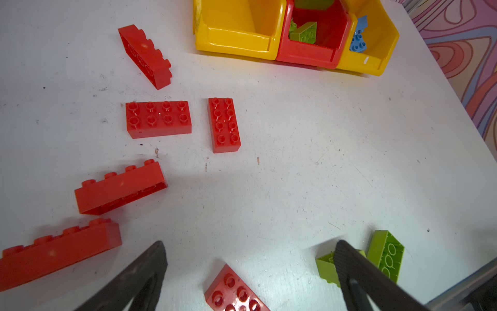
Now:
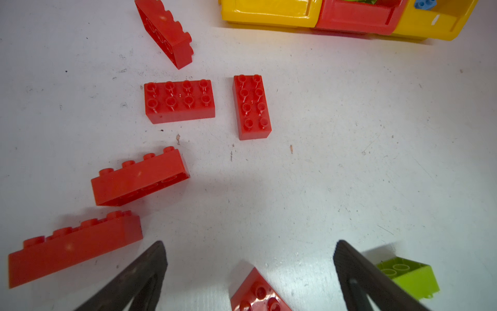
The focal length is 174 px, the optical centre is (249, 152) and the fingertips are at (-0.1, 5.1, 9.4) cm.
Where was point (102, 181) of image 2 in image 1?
[85, 191]
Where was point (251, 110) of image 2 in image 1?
[223, 127]
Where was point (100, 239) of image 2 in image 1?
[83, 244]
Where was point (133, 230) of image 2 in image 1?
[114, 236]
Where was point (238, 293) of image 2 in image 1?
[211, 287]
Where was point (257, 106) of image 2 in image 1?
[228, 125]
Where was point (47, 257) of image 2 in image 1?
[28, 264]
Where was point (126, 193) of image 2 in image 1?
[108, 201]
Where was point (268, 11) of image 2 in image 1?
[236, 45]
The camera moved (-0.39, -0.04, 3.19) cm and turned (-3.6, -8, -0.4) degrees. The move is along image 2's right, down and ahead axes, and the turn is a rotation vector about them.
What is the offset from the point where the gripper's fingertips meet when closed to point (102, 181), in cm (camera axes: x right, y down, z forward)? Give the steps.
In image 1: (85, 191)
Lens distortion: small
Without the rotation = (85, 191) rotated by (3.6, 8, 0.4) degrees = (127, 175)
Disparity in x = 127 - 102 = 25 px
Pixels from centre = 127 - 249 = -122 px
Depth = (focal length * move right - pixels from centre * move ahead) / disparity = (174 * (-0.39) - (-122) * 3.19) / 25 = (-67.86 - (-389.18)) / 25 = 321.32 / 25 = 12.9 cm
Right of the camera: about -11.0 cm
Down from the camera: about 2.0 cm
From the fingertips = (right, down, depth) - fingertips = (-11.0, 2.0, 12.9) - (-0.1, 5.1, 9.4) = (-10.9, -3.1, 3.5) cm
Between the fingers? no
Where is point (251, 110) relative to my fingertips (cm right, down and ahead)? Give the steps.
In image 1: (223, 127)
Lens distortion: small
Without the rotation = (223, 127) rotated by (3.6, 8, 0.4) degrees = (248, 116)
Disparity in y = 116 - 110 = 6 px, too small to triangulate
Estimated depth: about 17.7 cm
Right of the camera: about 0.1 cm
Down from the camera: about -4.0 cm
From the fingertips = (right, down, depth) - fingertips = (0.1, -4.0, 17.7) - (-0.1, 5.1, 9.4) = (0.2, -9.1, 8.3) cm
Between the fingers? no
